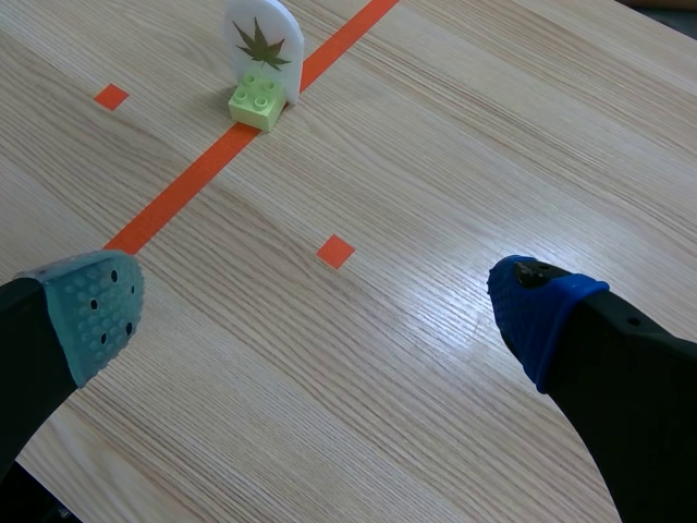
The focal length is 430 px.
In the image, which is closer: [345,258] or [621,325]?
[621,325]

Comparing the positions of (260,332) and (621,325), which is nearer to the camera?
(621,325)

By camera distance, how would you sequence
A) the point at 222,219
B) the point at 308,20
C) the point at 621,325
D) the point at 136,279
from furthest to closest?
the point at 308,20 > the point at 222,219 > the point at 136,279 > the point at 621,325

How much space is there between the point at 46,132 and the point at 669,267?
48.0 centimetres

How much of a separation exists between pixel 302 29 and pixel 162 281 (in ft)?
0.829

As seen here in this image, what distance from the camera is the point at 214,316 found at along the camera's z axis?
0.274 meters

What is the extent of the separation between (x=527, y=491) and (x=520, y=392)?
0.189 feet

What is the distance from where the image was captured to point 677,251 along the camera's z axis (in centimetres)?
32.8

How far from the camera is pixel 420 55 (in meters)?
0.379

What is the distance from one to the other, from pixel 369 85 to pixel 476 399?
26.1 cm

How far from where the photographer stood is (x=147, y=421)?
24.7cm

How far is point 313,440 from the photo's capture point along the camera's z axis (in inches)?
9.91

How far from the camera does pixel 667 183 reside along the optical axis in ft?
1.154

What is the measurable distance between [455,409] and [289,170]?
0.668ft

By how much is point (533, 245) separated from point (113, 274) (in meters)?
0.289

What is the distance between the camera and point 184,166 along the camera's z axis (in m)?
0.313

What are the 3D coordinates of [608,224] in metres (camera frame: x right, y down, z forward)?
(0.198, -0.027, 0.330)

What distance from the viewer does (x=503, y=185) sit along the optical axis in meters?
0.335

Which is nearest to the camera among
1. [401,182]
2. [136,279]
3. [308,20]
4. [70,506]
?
[136,279]

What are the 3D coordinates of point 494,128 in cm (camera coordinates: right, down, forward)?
(11.7, -11.0, 35.6)

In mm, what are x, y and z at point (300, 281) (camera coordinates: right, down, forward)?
(-37, 15, 288)

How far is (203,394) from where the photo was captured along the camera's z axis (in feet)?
0.837

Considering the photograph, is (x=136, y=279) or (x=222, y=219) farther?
(x=222, y=219)
